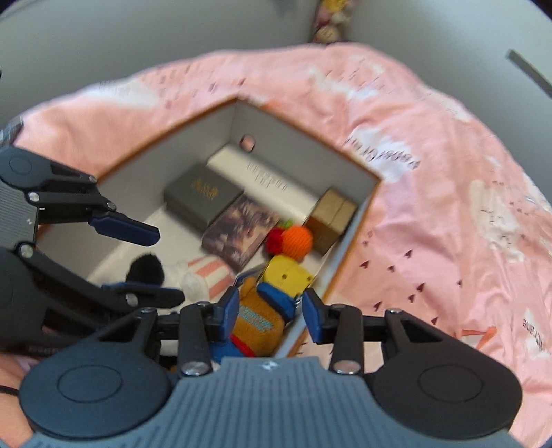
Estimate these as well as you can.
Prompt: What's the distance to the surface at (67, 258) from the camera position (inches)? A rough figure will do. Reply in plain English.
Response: Measured from the camera, the surface at (67, 258) is 8 in away.

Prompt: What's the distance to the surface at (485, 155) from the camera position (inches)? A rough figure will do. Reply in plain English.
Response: Measured from the camera, the surface at (485, 155) is 24 in away.

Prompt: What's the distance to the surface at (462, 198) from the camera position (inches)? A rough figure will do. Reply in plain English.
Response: Measured from the camera, the surface at (462, 198) is 16 in away.

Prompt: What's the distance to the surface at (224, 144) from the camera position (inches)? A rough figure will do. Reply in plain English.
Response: Measured from the camera, the surface at (224, 144) is 14 in away.

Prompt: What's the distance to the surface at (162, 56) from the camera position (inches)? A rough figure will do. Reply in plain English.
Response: Measured from the camera, the surface at (162, 56) is 43 in away.

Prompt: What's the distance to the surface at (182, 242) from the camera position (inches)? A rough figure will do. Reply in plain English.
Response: Measured from the camera, the surface at (182, 242) is 12 in away.

